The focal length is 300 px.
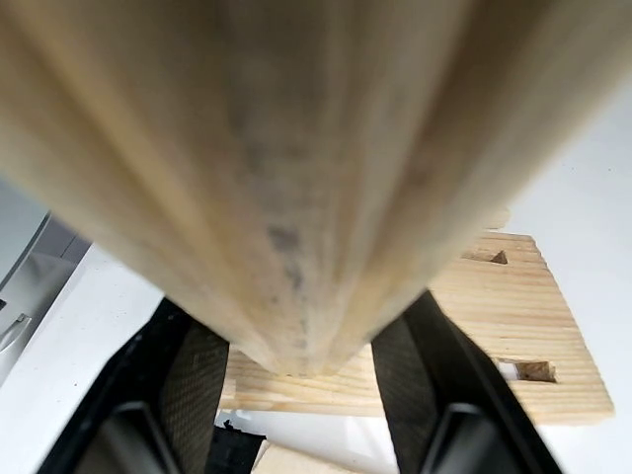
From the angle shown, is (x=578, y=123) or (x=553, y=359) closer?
(x=578, y=123)

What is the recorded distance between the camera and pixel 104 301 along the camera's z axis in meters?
0.195

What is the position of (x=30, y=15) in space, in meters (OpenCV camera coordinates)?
(-0.029, -0.025, 0.030)

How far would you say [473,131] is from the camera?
0.128 feet

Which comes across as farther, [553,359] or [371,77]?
[553,359]

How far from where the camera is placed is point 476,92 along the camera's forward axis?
0.118ft

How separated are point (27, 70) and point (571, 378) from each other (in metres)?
0.212

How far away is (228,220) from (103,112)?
20mm

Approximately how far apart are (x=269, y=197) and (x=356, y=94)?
17 mm

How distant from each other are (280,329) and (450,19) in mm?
59

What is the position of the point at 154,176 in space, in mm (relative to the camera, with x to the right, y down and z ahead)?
(-21, -11, 41)

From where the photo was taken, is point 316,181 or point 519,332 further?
point 519,332

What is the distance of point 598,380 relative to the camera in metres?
0.147

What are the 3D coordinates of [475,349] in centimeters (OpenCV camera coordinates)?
(3.5, 2.0, 6.3)

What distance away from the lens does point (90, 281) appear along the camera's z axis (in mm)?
204

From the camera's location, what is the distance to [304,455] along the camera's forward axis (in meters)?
0.148

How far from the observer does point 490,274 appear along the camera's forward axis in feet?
0.555

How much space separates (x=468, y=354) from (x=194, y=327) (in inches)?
2.30

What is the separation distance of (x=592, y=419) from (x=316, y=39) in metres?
0.209

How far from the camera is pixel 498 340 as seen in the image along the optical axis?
149mm

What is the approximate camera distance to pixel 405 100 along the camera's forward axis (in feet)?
0.117
